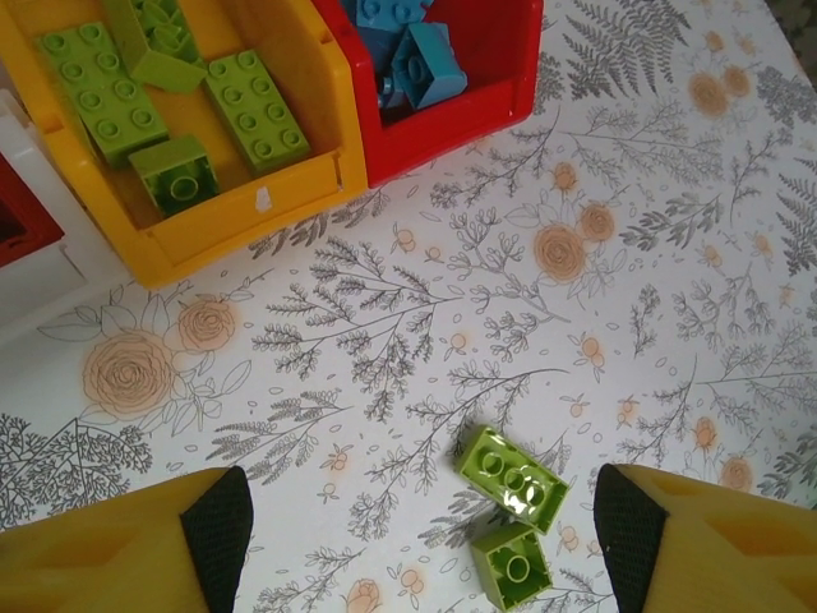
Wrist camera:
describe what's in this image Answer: A wrist or gripper camera view of two loose green toy bricks between yellow jaws with black pads, on a patterned surface with yellow, red and white bins holding more bricks along the upper left.
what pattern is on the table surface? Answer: grey line-drawn foliage with peach flowers
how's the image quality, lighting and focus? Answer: Usable but a bit dim and grainy, with glare on one of the loose bricks.
Is the orange-yellow bin seen at (255, 211) less than 24 centimetres from where the fingers end? Answer: Yes
